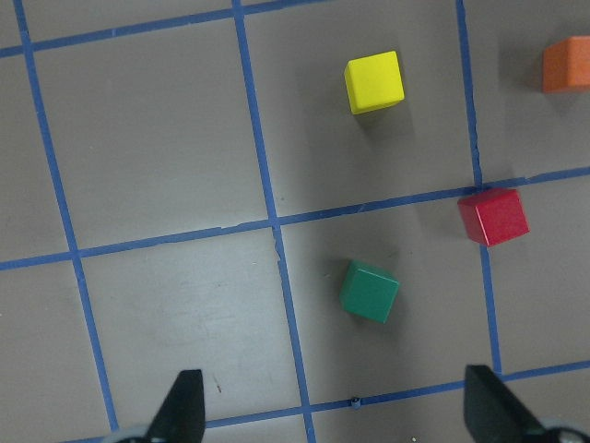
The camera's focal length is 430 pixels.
The orange cube @ x=566, y=59 is located 445 mm from the end effector's fingertips.
